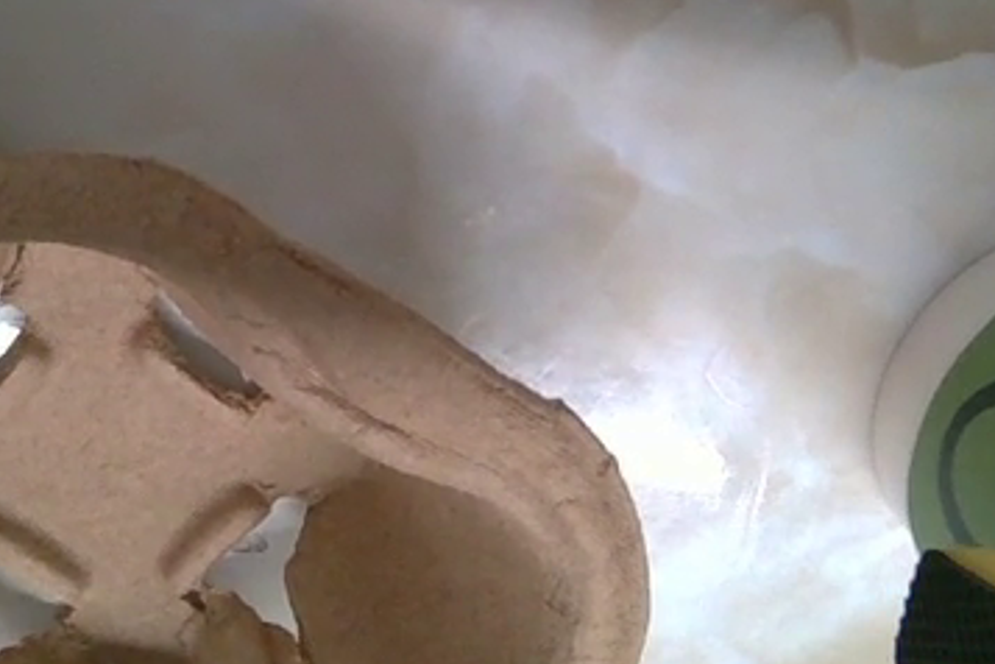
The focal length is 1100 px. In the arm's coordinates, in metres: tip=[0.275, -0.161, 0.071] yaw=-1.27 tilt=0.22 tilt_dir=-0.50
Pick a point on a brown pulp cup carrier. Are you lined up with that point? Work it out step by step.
Brown pulp cup carrier: pixel (179, 495)
Spot straight below the gripper: (333, 469)
Gap right in the picture ~ -0.017 m
Gap up in the picture ~ -0.026 m
Picture right, in the arm's axes = (cos(yaw), sin(yaw)) = (cos(-1.27), sin(-1.27)) = (0.296, -0.955)
Picture up, in the arm's axes = (-sin(yaw), cos(yaw)) = (0.955, 0.296)
Move = gap right * picture right + gap up * picture up = -0.017 * (0.296, -0.955) + (-0.026) * (0.955, 0.296) = (-0.030, 0.009) m
Target = tip + move = (0.275, -0.161) + (-0.030, 0.009) = (0.245, -0.152) m
Distance to move = sqrt((-0.030)**2 + 0.009**2) = 0.031 m
Lined up (within 0.02 m)? 0.031 >= 0.02, so no
